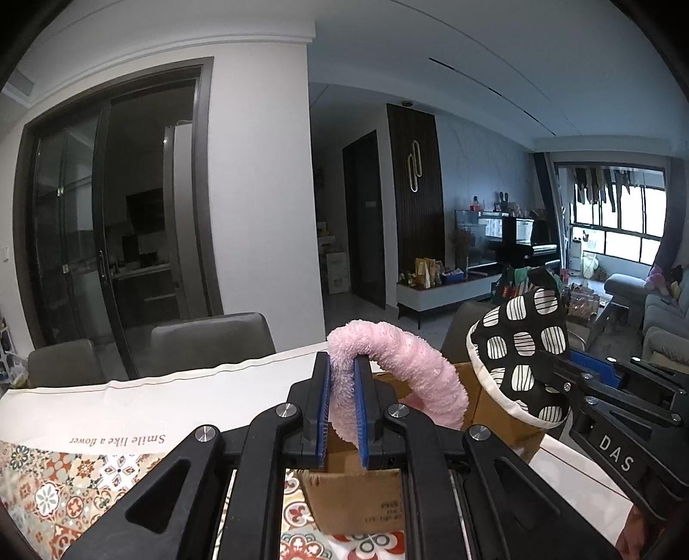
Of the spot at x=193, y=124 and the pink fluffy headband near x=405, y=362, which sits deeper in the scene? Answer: spot at x=193, y=124
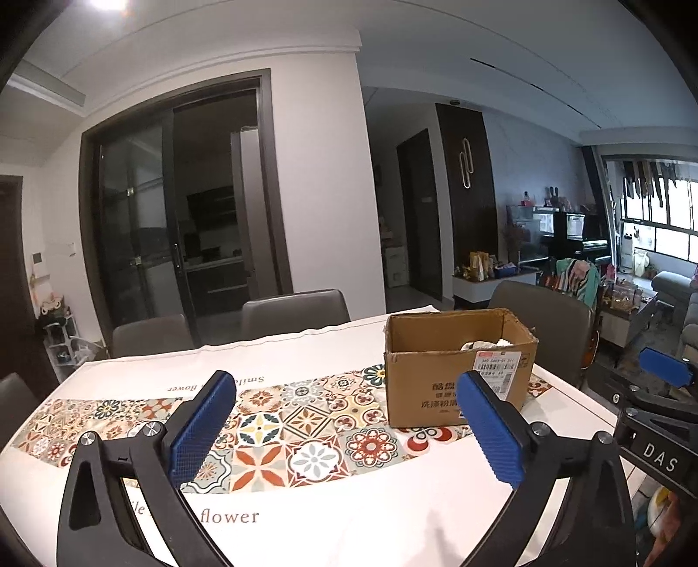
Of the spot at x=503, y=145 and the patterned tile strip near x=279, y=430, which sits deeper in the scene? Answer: spot at x=503, y=145
